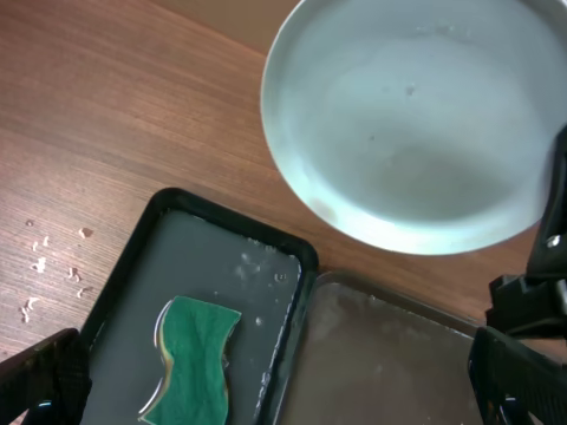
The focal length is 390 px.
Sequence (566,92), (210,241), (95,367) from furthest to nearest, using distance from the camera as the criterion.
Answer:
(210,241) → (95,367) → (566,92)

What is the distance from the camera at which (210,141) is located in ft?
1.56

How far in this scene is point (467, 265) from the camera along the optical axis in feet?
1.66

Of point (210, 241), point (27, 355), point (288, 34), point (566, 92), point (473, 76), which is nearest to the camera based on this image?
point (27, 355)

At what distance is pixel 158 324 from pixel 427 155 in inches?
11.30

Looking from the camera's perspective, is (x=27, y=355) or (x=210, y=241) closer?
(x=27, y=355)

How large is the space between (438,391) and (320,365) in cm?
14.1

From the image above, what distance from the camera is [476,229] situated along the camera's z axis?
247 millimetres

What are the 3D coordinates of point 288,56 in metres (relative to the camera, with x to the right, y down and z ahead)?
(0.003, -0.099, 0.242)

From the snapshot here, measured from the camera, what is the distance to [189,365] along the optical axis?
1.136 ft

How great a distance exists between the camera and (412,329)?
44.5cm

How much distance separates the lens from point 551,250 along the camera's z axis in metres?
0.17

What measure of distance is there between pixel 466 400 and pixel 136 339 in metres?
0.36

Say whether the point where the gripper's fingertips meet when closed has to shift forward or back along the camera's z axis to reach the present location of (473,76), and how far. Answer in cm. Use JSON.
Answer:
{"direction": "forward", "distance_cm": 11.2}

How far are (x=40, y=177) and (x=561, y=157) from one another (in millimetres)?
451

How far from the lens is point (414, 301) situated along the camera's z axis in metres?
0.45

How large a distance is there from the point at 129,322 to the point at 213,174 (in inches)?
7.47

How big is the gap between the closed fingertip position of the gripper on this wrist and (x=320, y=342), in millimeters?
335

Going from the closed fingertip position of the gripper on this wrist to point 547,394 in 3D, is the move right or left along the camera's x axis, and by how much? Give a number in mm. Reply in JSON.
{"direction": "right", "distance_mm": 49}

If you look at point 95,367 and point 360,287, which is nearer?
point 95,367

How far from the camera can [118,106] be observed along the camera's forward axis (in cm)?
46.2

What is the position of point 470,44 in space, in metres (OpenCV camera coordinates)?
(0.096, -0.087, 0.197)

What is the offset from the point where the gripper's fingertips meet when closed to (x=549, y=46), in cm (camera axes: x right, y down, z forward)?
(12.6, -11.1, 8.2)

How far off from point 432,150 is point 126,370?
12.67 inches

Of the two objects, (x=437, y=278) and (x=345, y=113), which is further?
(x=437, y=278)

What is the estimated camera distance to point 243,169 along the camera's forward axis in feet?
1.55

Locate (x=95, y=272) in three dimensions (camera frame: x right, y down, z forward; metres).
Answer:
(-0.189, 0.060, 0.380)
